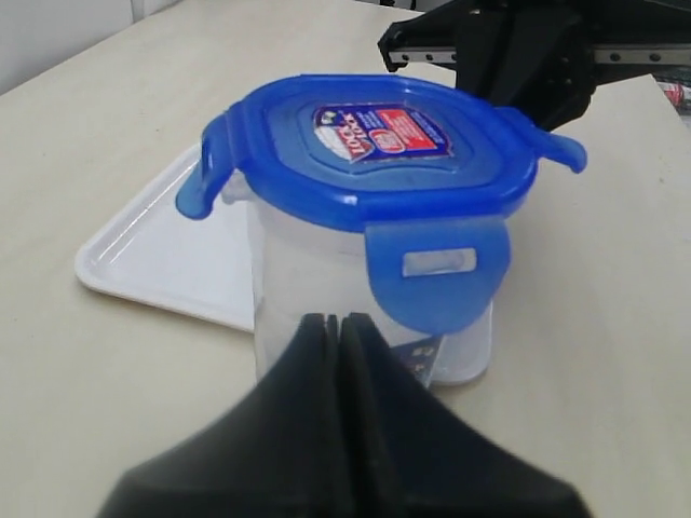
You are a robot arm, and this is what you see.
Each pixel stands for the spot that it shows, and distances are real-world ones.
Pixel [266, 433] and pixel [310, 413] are 0.3 in apart.
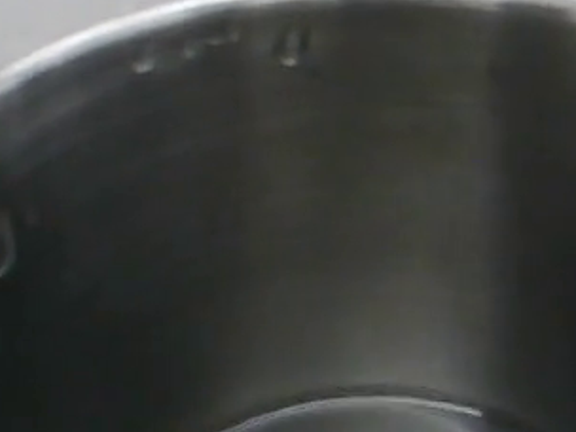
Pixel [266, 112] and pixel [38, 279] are 1.3 in apart.
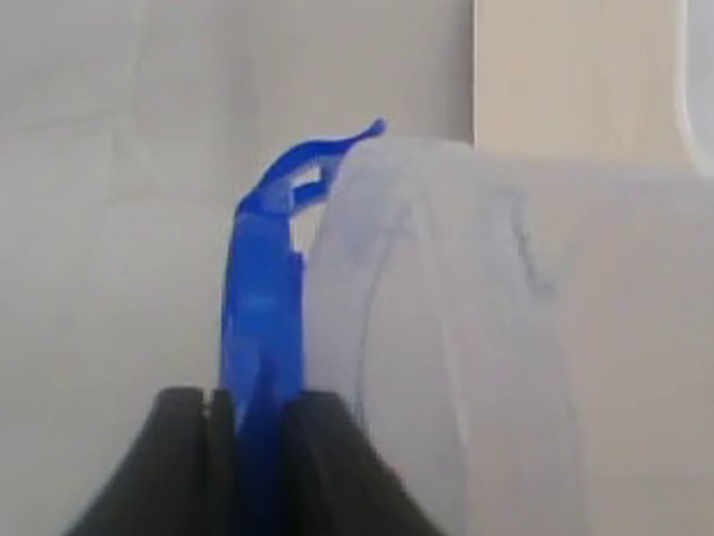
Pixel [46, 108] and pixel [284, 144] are 4.7 in apart.
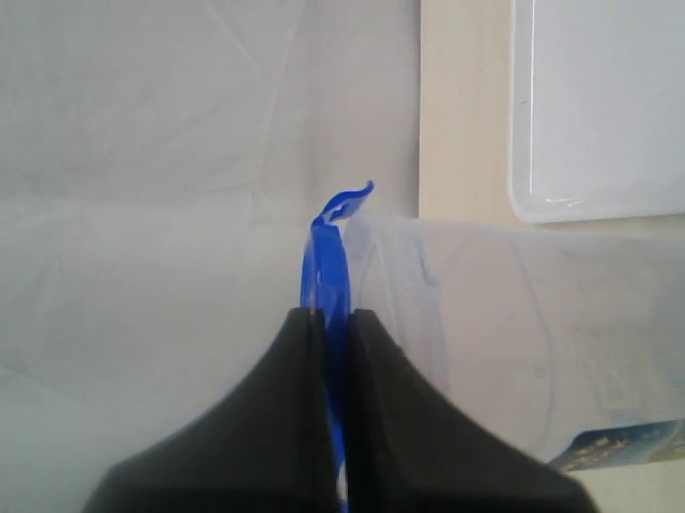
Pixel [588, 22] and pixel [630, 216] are 4.9 in apart.
